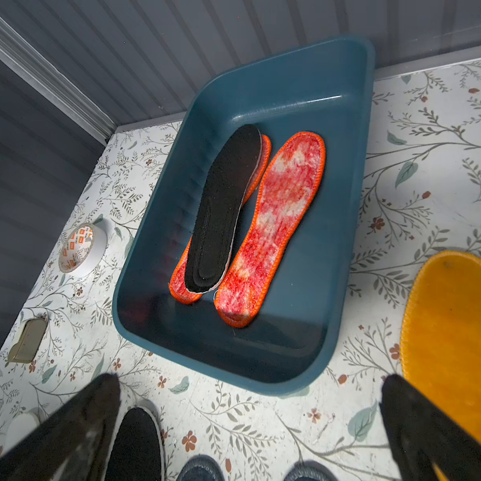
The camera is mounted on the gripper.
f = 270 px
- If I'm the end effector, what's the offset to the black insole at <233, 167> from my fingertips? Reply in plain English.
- Reaching the black insole at <233, 167> means the fingers travel 2.9 cm left, 0.1 cm up and 30.8 cm forward.
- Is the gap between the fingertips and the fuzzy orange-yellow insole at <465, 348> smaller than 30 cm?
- Yes.
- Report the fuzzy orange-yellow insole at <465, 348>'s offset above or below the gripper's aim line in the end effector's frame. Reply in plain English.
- The gripper's vertical error to the fuzzy orange-yellow insole at <465, 348>, expressed in its own frame, is 7.3 cm down.
